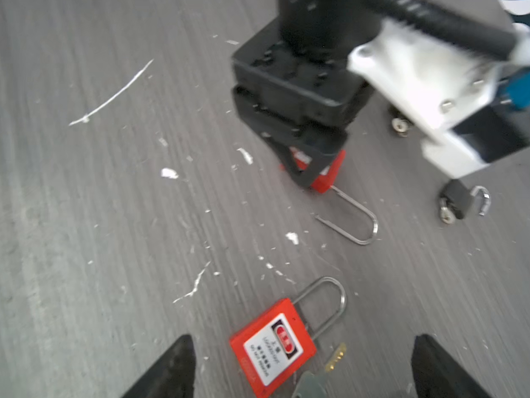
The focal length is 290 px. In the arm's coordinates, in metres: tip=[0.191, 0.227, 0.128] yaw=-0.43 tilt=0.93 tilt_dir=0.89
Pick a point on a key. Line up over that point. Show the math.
Key: at (309, 396)
Spot straight below the gripper: (252, 336)
Error right in the picture ≈ 0.045 m
Error up in the picture ≈ -0.036 m
Picture right, in the arm's axes = (cos(yaw), sin(yaw)) = (cos(-0.43), sin(-0.43)) = (0.909, -0.417)
Picture up, in the arm's axes = (-sin(yaw), cos(yaw)) = (0.417, 0.909)
Move = error right × picture right + error up × picture up = 0.045 × (0.909, -0.417) + (-0.036) × (0.417, 0.909) = (0.026, -0.051) m
Goal = tip + move = (0.191, 0.227) + (0.026, -0.051) = (0.217, 0.176) m
Distance to move = √(0.026² + (-0.051)²) = 0.057 m
Lined up to begin with (within 0.02 m)? 0.057 ≥ 0.02, so no
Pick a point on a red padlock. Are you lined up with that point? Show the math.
Red padlock: at (272, 346)
Spot straight below the gripper: (252, 336)
Error right in the picture ≈ 0.014 m
Error up in the picture ≈ -0.006 m
Picture right, in the arm's axes = (cos(yaw), sin(yaw)) = (cos(-0.43), sin(-0.43)) = (0.909, -0.417)
Picture up, in the arm's axes = (-sin(yaw), cos(yaw)) = (0.417, 0.909)
Move = error right × picture right + error up × picture up = 0.014 × (0.909, -0.417) + (-0.006) × (0.417, 0.909) = (0.010, -0.011) m
Goal = tip + move = (0.191, 0.227) + (0.010, -0.011) = (0.201, 0.216) m
Distance to move = √(0.010² + (-0.011)²) = 0.015 m
Lined up (within 0.02 m)? 0.015 < 0.02, so yes
